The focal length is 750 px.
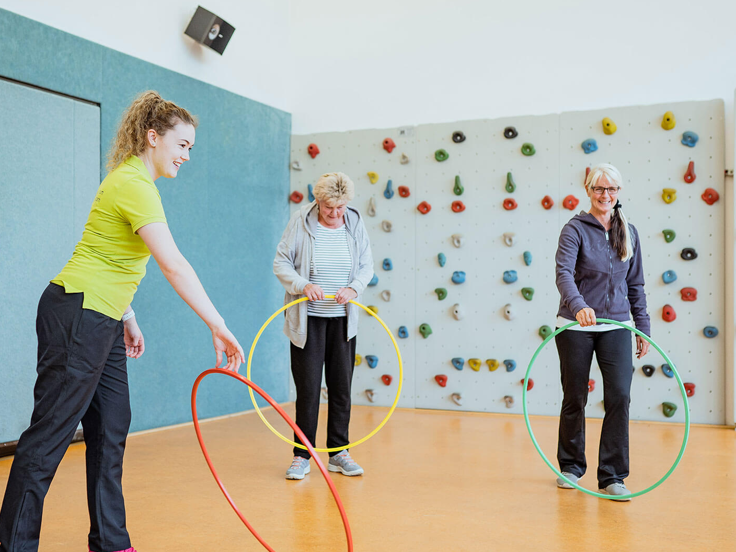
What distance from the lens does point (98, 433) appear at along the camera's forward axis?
7.86ft

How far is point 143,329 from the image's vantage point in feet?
16.5

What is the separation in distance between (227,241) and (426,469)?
271cm

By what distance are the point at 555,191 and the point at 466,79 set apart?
1216mm

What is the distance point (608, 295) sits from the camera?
3.54 metres

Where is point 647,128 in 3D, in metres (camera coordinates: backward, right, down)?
(-5.74, 2.08, -1.10)

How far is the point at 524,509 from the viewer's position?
326cm

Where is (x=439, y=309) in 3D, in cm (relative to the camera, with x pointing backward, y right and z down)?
(-625, 59, 28)

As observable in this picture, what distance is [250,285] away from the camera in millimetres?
6221

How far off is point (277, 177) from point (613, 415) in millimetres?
3988

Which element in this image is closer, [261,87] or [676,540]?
[676,540]

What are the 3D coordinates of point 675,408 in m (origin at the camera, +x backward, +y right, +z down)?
(-5.58, 2.24, 0.97)

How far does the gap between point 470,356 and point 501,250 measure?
889 millimetres

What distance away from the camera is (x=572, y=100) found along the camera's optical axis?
6.00 metres

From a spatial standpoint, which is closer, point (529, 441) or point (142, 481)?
point (142, 481)

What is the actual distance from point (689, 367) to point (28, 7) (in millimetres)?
5021

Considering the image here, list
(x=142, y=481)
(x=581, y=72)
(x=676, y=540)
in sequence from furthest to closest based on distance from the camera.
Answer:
(x=581, y=72) > (x=142, y=481) > (x=676, y=540)

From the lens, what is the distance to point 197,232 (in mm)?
5585

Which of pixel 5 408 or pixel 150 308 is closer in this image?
pixel 5 408

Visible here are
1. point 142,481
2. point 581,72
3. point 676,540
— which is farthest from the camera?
point 581,72

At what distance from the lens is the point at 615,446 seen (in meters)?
3.47

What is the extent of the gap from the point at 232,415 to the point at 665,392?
330cm

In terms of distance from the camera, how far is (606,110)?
5.84 m
